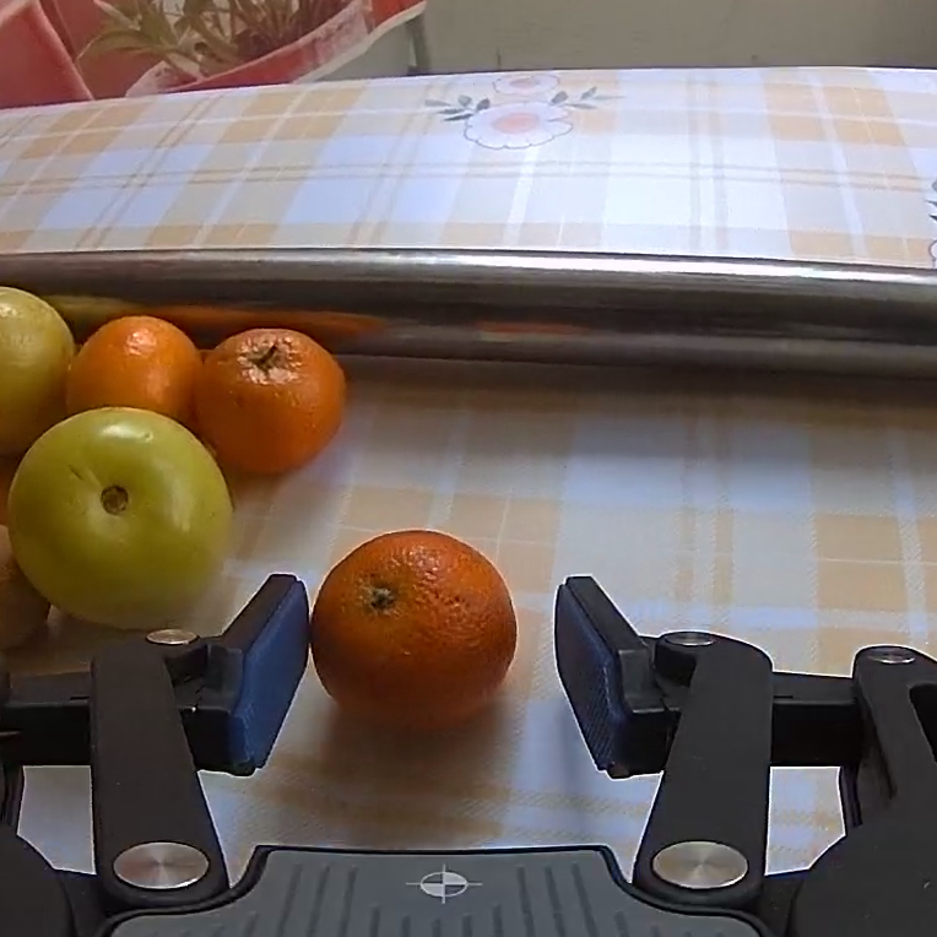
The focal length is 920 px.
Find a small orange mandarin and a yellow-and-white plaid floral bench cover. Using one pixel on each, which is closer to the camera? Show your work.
Small orange mandarin: pixel (415, 627), depth: about 15.2 cm
Yellow-and-white plaid floral bench cover: pixel (905, 508), depth: about 18.3 cm
Depths: 15.2 < 18.3
Answer: small orange mandarin
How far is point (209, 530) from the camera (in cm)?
18.0
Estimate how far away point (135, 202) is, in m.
0.328
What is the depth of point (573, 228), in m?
0.274
